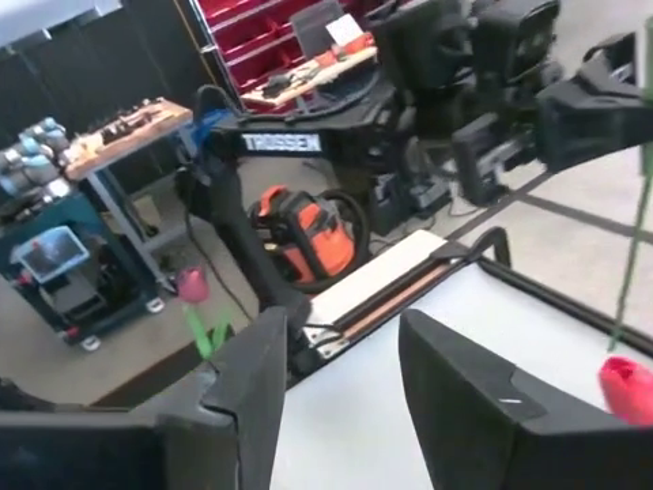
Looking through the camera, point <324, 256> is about 2049mm away.
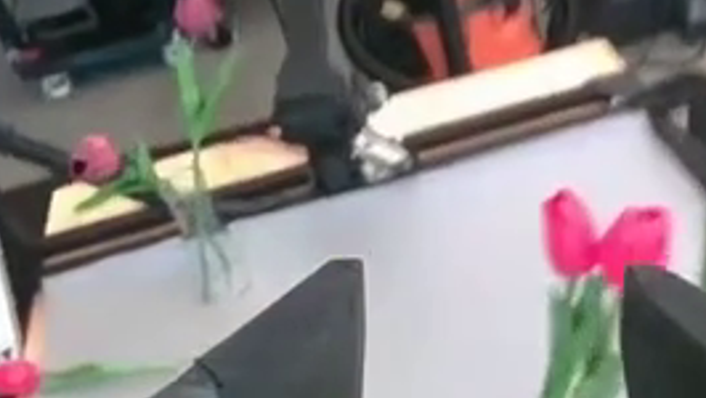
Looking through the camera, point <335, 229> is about 935mm away.
